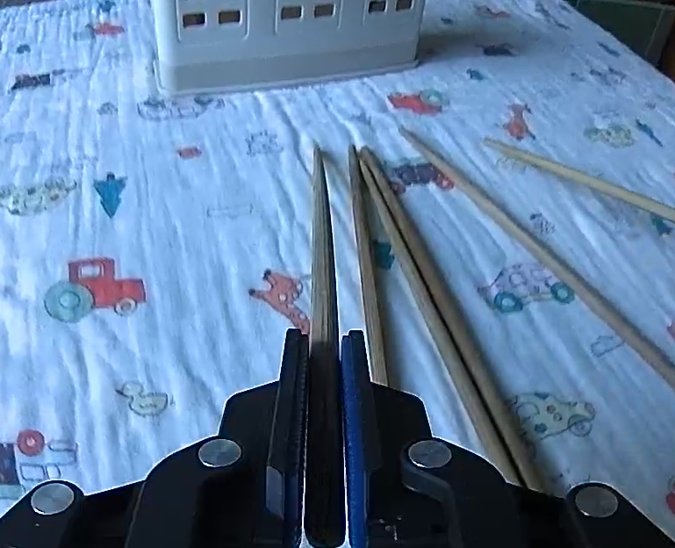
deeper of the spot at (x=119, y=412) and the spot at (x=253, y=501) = the spot at (x=119, y=412)
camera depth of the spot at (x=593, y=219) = 28 cm
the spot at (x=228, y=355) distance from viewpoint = 21 cm
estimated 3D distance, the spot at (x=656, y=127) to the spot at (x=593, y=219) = 16 cm
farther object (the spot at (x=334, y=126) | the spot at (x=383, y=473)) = the spot at (x=334, y=126)
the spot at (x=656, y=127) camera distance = 37 cm
